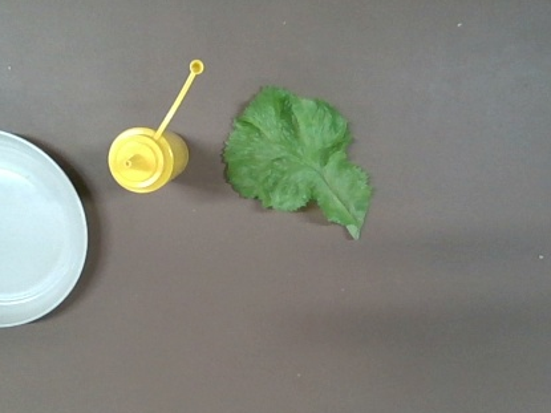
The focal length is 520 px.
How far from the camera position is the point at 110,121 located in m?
0.50

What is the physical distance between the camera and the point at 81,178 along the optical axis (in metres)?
0.51

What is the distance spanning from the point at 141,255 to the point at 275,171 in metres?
0.16

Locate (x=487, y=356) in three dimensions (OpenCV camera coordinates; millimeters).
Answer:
(230, 164, 562)

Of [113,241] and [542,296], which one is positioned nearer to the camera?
[113,241]

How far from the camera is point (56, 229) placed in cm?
50.3

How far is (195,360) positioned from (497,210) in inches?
13.81

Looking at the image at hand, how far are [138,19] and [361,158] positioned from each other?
0.831ft

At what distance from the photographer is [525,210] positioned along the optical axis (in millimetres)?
545

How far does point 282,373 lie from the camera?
1.797 feet

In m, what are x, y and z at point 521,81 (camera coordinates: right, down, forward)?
(0.238, -0.120, 0.528)

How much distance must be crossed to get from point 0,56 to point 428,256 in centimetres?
46.9

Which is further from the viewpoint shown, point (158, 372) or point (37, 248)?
point (158, 372)

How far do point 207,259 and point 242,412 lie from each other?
0.18m

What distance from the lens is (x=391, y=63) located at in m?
0.52

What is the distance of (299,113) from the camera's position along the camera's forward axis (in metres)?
0.49

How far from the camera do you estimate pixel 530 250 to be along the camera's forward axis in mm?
551

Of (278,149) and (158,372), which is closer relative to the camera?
(278,149)

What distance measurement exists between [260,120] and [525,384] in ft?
1.34

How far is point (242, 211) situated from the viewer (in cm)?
52.3

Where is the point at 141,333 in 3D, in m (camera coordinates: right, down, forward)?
(-0.143, 0.136, 0.530)
